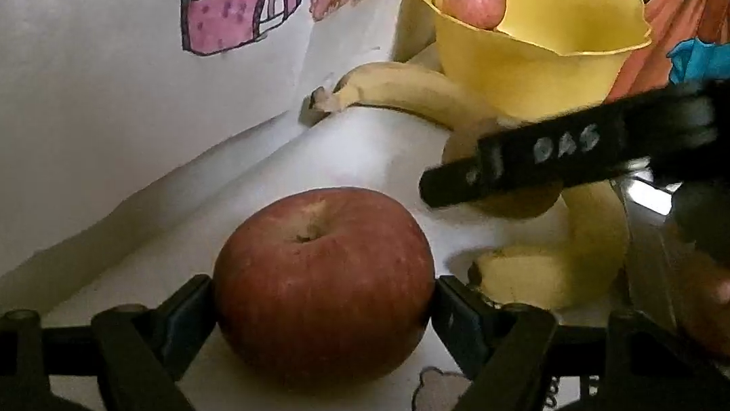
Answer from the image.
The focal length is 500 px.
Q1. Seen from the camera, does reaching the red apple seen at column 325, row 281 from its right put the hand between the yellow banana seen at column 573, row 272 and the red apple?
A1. yes

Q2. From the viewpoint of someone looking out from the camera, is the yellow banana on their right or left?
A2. right

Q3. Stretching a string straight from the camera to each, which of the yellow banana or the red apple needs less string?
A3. the red apple

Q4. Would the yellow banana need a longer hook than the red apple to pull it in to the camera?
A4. yes

